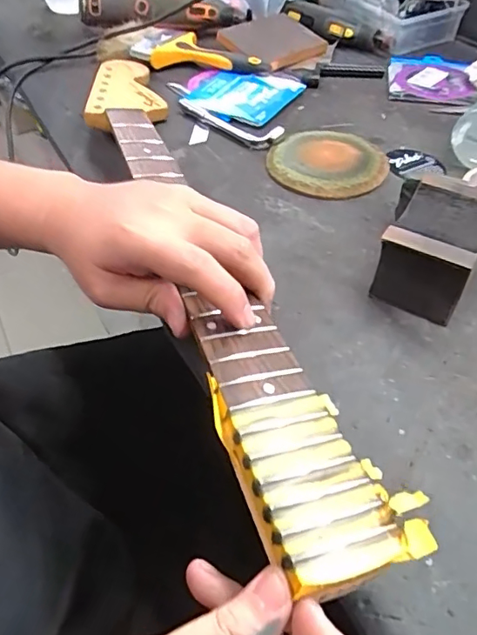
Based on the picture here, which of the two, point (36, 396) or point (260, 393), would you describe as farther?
point (36, 396)

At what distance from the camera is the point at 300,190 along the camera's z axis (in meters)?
0.487

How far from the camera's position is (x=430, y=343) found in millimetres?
365

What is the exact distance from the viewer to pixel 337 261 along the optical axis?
426 millimetres

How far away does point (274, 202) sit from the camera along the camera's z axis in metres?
0.482

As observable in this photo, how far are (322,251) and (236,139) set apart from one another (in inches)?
7.92

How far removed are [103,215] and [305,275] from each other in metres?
0.175

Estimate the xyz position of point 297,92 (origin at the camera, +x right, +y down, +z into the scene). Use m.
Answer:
(0.072, -0.277, 0.625)

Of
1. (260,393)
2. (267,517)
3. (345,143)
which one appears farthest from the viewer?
(345,143)

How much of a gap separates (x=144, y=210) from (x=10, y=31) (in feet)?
2.328

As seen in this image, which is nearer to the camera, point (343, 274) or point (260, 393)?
point (260, 393)

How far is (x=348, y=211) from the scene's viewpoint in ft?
1.545

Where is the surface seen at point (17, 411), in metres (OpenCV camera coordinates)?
(-0.208, 0.089, 0.480)

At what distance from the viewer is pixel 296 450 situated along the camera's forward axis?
254 millimetres

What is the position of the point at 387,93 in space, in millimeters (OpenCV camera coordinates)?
(184, -276, 626)

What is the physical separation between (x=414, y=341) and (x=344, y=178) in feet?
0.637

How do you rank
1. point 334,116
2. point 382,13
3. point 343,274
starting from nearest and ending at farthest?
point 343,274 → point 334,116 → point 382,13

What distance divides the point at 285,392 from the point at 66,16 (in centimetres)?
81.3

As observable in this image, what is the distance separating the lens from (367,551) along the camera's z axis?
0.723 feet

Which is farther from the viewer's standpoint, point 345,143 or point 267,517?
point 345,143

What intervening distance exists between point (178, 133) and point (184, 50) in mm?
173

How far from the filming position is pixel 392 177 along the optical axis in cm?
50.6

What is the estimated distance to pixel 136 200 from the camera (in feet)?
1.081
